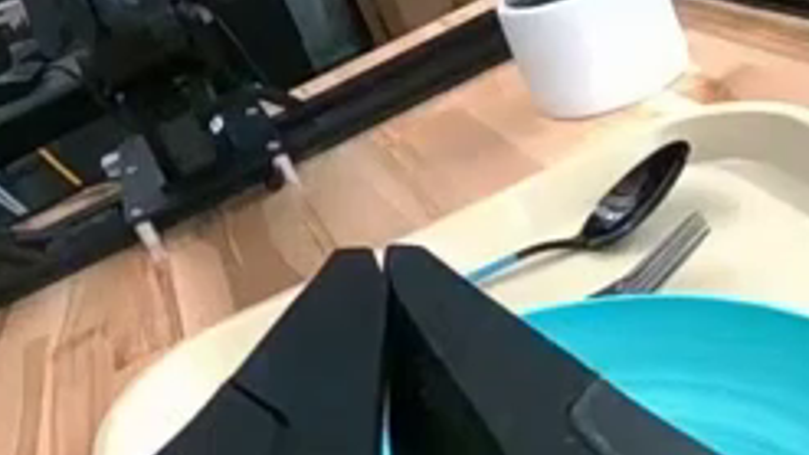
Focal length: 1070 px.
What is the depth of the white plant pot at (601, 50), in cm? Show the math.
Real size ≈ 9.3 cm
Opposite edges: (517, 60), (672, 8)
Size in the image = √((672 - 517)² + (60 - 8)²) = 163 px
Depth = focal length · real size / size in the image = 1070 · 9.3 / 163 = 61.0 cm
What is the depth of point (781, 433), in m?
0.322
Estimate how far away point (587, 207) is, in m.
0.507
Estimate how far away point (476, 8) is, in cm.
89.3
